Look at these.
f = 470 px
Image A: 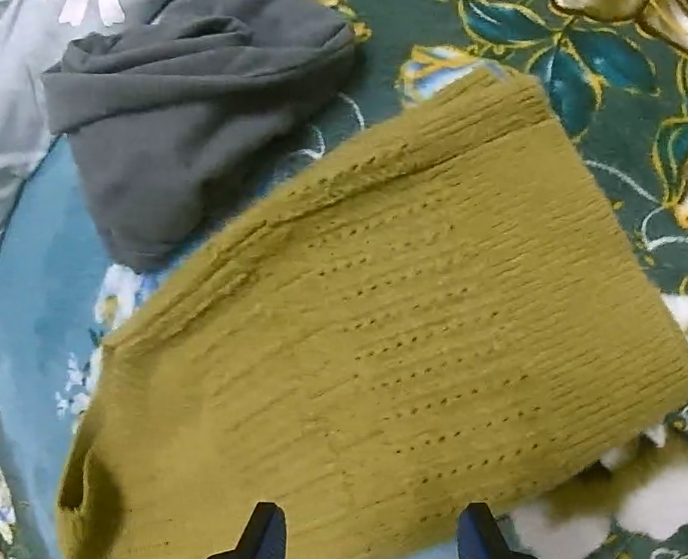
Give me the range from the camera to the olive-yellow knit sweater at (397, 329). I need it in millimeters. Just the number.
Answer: 236
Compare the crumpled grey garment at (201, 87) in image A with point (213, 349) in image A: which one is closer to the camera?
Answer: crumpled grey garment at (201, 87) in image A
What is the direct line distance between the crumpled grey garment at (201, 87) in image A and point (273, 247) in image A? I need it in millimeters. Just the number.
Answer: 108
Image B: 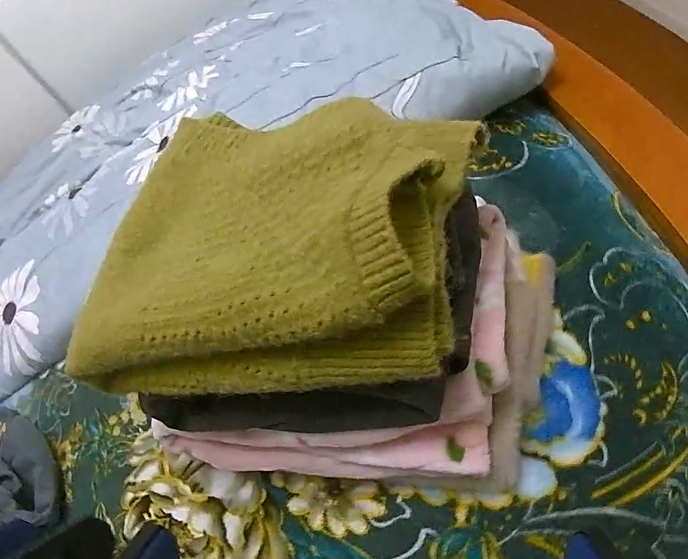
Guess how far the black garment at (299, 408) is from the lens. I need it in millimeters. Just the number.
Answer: 298
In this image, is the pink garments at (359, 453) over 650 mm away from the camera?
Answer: No.
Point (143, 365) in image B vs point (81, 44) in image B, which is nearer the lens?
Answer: point (143, 365) in image B
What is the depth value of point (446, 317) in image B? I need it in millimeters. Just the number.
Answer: 225
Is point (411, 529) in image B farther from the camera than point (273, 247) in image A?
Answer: Yes.
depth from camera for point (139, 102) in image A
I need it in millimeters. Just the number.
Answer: 258
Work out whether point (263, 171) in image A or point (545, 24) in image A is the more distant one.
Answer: point (263, 171) in image A
